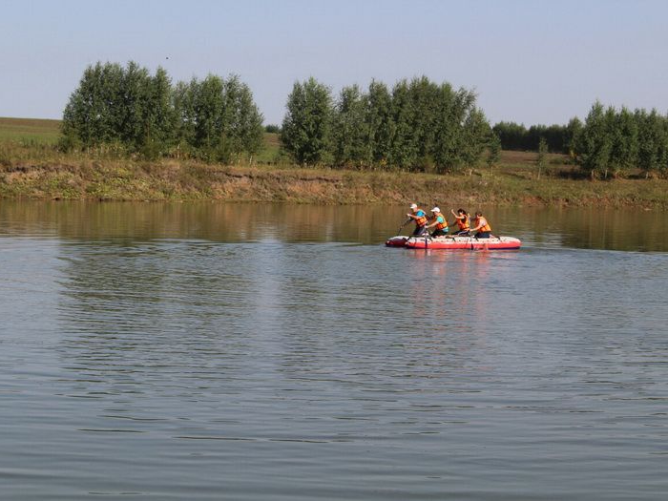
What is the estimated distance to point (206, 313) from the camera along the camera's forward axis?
991 inches

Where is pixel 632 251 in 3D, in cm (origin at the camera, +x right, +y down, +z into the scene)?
(1428, 5, 4948)

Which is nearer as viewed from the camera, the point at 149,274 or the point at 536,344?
the point at 536,344

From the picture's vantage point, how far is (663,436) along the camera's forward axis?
13537 millimetres

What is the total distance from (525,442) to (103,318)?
13.1m

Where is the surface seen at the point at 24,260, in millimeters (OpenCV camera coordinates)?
(-11063, 375, 37088)

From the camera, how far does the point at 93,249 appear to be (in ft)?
138

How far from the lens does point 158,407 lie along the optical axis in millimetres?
14614

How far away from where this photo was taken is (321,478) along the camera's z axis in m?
11.3

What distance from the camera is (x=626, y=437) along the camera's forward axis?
44.1ft

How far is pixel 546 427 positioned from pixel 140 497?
5.89 m

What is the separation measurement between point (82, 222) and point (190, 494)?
4973cm

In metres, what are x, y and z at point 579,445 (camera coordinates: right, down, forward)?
(3.09, 2.45, 13.00)

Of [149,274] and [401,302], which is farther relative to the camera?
[149,274]

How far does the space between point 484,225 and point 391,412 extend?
34.2 m

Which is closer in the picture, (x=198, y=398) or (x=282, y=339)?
(x=198, y=398)

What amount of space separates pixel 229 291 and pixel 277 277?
14.4 ft

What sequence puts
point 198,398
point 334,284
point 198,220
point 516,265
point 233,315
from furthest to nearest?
1. point 198,220
2. point 516,265
3. point 334,284
4. point 233,315
5. point 198,398

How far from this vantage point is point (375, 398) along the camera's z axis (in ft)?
51.6

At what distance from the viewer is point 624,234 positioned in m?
64.5

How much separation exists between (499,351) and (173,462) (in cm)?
1008

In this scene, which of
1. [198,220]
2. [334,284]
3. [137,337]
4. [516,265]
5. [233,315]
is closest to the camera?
[137,337]

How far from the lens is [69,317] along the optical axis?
23.7 meters
